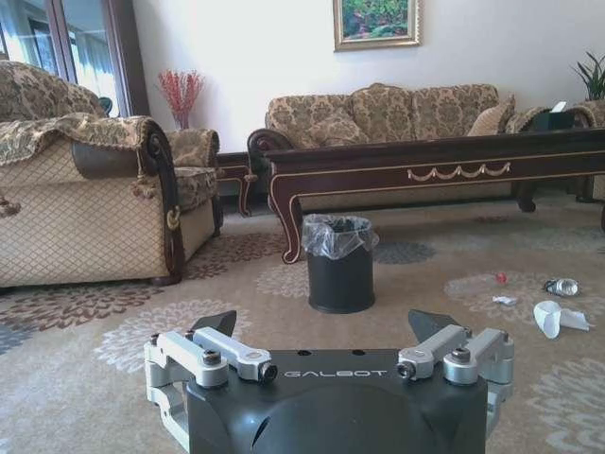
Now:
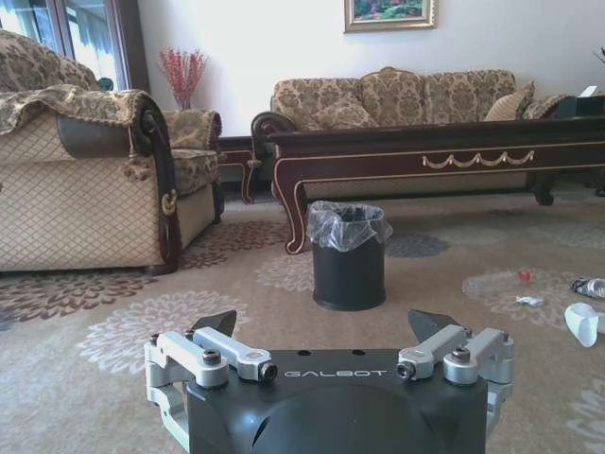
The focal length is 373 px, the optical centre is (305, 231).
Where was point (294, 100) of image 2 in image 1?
[288, 117]
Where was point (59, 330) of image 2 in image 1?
[76, 338]
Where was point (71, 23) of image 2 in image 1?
[72, 46]
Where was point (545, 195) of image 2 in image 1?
[528, 202]
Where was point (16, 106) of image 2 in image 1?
[34, 134]
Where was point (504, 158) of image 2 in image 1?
[483, 170]
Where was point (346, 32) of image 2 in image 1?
[336, 51]
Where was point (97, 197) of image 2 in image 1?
[107, 214]
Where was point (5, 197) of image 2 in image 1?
[20, 216]
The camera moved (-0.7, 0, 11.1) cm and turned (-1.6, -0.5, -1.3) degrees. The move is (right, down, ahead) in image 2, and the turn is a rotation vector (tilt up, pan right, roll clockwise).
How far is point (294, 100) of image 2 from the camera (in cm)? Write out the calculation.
Match in image 1: (288, 117)
Lens distortion: small
With the camera's turn undone = (288, 117) rotated by (1.6, 0.5, 1.3) degrees = (294, 105)
Parallax in y = 105 − 100 = 5 px, too small to triangulate
Depth by eye ≈ 313.1 cm
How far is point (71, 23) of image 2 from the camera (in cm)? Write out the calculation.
Match in image 1: (72, 46)
Lens distortion: small
With the camera's turn undone = (72, 46) rotated by (1.6, 0.5, 1.3) degrees = (78, 29)
Parallax in x = 78 − 71 = 7 px, too small to triangulate
Depth by eye ≈ 293.3 cm
